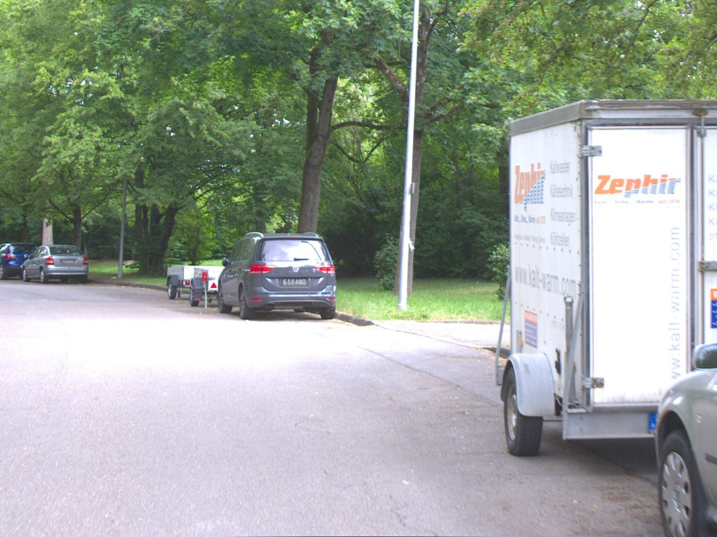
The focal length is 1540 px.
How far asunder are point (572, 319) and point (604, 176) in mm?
1226

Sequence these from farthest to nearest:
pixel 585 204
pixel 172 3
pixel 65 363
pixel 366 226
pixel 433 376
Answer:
pixel 366 226 → pixel 172 3 → pixel 65 363 → pixel 433 376 → pixel 585 204

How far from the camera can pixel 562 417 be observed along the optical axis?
10.4 m

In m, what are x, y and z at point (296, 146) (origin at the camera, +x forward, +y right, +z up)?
(53.70, -2.16, 4.25)

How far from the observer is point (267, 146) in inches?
2136

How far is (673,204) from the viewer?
9445 millimetres

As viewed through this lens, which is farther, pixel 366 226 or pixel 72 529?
pixel 366 226

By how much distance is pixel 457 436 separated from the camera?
459 inches

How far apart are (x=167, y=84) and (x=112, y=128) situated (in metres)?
6.78

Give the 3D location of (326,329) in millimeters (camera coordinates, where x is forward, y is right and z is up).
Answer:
(24026, -507, -953)

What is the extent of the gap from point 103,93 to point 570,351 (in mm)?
45880

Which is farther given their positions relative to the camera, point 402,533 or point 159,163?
point 159,163

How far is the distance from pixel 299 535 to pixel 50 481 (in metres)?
2.15

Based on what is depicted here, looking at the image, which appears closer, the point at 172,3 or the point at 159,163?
the point at 172,3

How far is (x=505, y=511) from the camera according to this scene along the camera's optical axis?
8.65m

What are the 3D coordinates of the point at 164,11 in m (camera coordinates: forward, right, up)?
(35.98, -4.56, 6.00)

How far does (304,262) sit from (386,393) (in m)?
13.7

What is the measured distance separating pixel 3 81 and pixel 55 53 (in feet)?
8.17

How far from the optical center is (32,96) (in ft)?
188

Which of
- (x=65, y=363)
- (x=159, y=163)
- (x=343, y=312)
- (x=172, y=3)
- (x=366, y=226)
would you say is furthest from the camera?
(x=366, y=226)

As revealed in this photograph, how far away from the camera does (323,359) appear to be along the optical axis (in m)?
18.2

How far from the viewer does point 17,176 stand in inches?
2509

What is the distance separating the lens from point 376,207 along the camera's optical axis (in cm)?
5982
